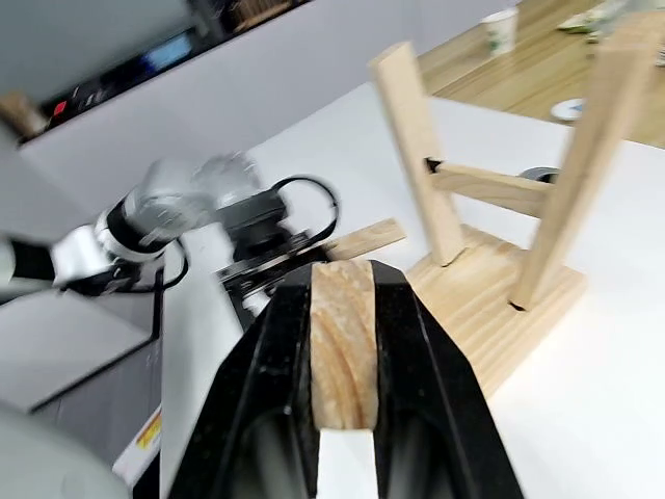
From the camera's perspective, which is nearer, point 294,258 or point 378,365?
point 378,365

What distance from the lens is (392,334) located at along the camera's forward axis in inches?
2.51

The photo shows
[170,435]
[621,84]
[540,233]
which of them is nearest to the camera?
[621,84]

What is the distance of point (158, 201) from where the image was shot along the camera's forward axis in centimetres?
28.5

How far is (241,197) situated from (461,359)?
0.866 feet

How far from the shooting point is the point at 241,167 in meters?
0.30

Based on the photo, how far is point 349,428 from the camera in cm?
6.3

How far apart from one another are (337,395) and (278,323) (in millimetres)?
19

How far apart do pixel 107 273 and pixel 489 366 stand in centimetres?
39.1

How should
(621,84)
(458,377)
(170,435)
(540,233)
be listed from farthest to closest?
(170,435), (540,233), (621,84), (458,377)

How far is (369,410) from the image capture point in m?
0.06

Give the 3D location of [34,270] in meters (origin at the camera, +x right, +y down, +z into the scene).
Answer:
(-0.301, 0.013, 0.310)

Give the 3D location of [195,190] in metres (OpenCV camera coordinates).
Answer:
(-0.131, -0.061, 0.288)

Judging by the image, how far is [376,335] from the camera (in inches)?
2.58

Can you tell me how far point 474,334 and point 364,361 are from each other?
0.26m

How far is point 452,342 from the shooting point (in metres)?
0.06

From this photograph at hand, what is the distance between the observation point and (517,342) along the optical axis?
10.66 inches

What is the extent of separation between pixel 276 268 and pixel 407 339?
226mm

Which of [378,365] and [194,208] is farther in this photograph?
[194,208]

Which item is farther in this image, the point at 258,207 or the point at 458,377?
the point at 258,207

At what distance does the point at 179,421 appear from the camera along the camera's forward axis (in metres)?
0.38

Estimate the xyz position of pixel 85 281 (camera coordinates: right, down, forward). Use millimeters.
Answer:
(-271, 25, 337)

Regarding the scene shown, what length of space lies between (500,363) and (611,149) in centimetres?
17.7
